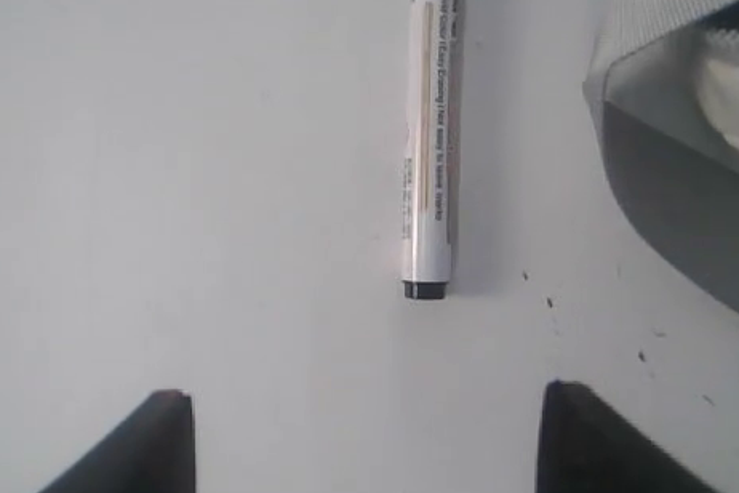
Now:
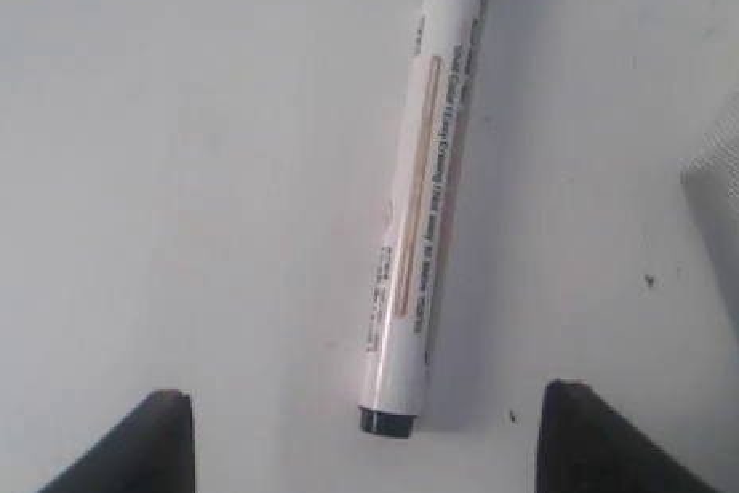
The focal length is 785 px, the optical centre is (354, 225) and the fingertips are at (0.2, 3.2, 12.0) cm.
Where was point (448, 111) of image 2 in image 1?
[442, 44]
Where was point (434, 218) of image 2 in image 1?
[441, 131]
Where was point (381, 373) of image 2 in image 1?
[415, 254]
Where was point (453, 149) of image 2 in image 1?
[450, 74]
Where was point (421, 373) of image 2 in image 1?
[447, 250]
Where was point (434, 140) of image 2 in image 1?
[433, 69]
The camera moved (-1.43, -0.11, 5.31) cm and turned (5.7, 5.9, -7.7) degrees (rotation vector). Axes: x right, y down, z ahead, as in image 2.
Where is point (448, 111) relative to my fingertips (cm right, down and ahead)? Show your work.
Match in image 1: (442, 44)
Lens distortion: small
With the camera's turn undone = (442, 44) rotated by (-5.7, -5.9, 7.7) degrees = (378, 133)
Disparity in x = 378 - 448 = -70 px
Pixels from centre = 378 - 354 = 24 px
Depth = (focal length * move right - pixels from centre * move ahead) / disparity = (785 * (-1.43) - 24 * 5.31) / (-70) = (-1122.55 - 127.44) / (-70) = -1249.99 / (-70) = 17.9 cm
Right of the camera = (x - centre x) * depth / focal length = (448 - 354) * 17.9 / 785 = 2.1 cm
Down from the camera = (y - centre y) * depth / focal length = (111 - 225) * 17.9 / 785 = -2.6 cm
From the fingertips = (right, down, depth) - fingertips = (2.1, -2.6, 17.9) - (0.2, 3.2, 12.0) = (1.9, -5.8, 5.9) cm
If I closed now, would that point be between the fingertips? no
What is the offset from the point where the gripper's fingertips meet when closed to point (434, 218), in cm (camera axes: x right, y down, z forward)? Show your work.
Match in image 1: (441, 131)
Lens distortion: small
With the camera's turn undone = (441, 131) rotated by (-5.7, -5.9, 7.7) degrees = (366, 217)
Disparity in x = 366 - 434 = -68 px
Pixels from centre = 366 - 354 = 12 px
Depth = (focal length * move right - pixels from centre * move ahead) / disparity = (785 * (-1.43) - 12 * 5.31) / (-68) = (-1122.55 - 63.72) / (-68) = -1186.27 / (-68) = 17.4 cm
Right of the camera = (x - centre x) * depth / focal length = (434 - 354) * 17.4 / 785 = 1.8 cm
Down from the camera = (y - centre y) * depth / focal length = (218 - 225) * 17.4 / 785 = -0.2 cm
From the fingertips = (right, down, depth) - fingertips = (1.8, -0.2, 17.4) - (0.2, 3.2, 12.0) = (1.6, -3.4, 5.4) cm
If I closed now, would that point be between the fingertips? no
